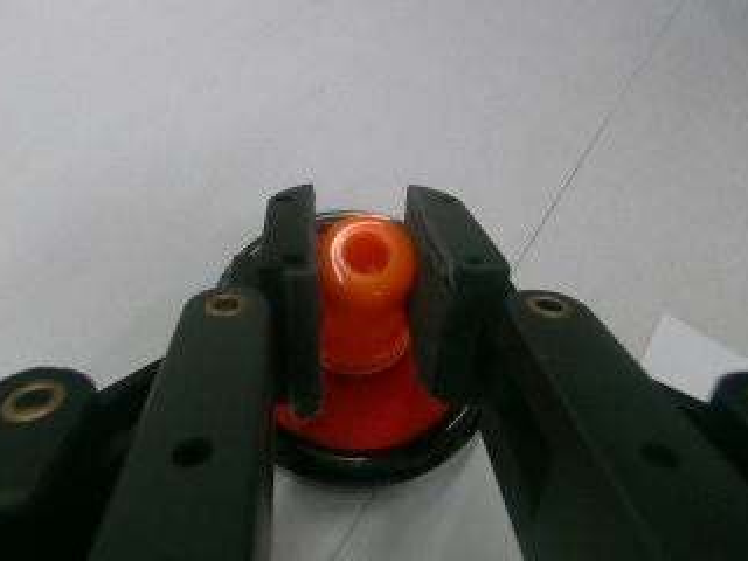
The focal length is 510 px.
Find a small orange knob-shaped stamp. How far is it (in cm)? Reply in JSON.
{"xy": [363, 246], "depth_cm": 9.6}
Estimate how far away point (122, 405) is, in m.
0.07
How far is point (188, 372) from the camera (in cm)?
6.0
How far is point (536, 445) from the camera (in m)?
0.07
